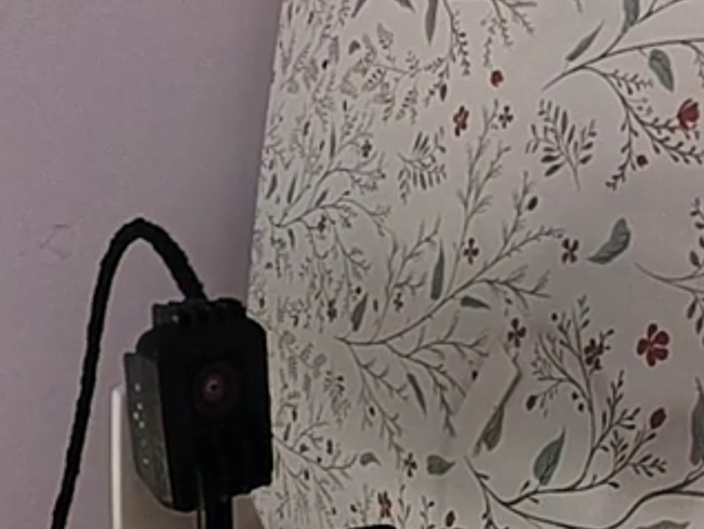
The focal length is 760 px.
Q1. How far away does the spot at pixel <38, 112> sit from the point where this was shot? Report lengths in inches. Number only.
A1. 29.4

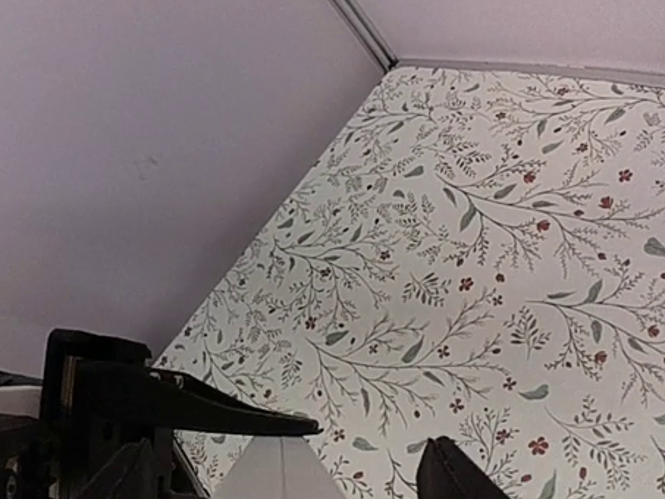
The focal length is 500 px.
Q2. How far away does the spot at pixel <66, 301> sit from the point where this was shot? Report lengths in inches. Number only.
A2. 28.0

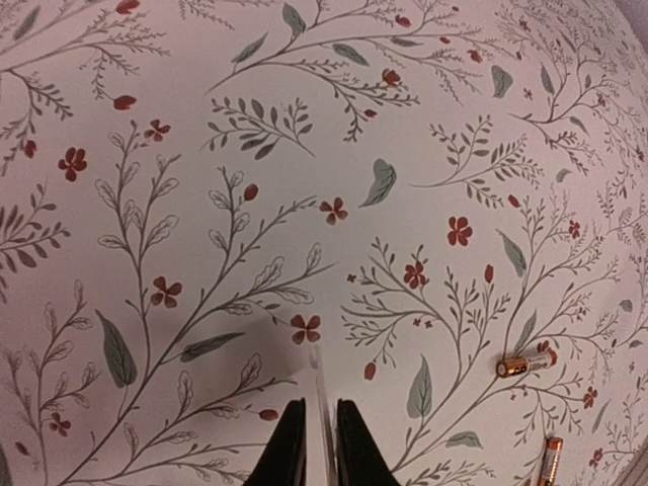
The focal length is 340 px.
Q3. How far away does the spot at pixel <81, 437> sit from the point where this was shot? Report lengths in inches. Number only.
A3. 4.5

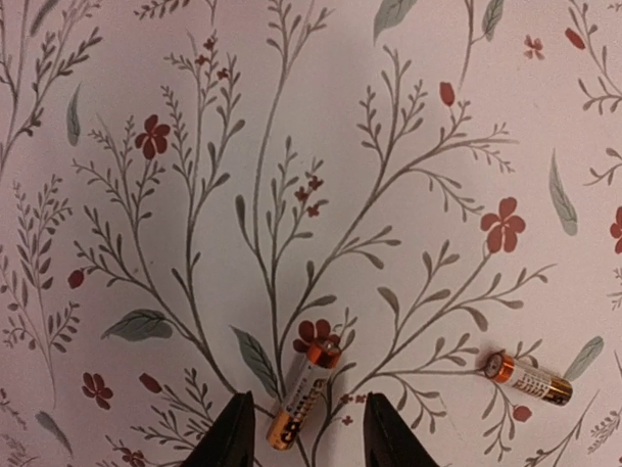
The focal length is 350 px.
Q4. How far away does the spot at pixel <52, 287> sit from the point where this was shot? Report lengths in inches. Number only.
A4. 4.5

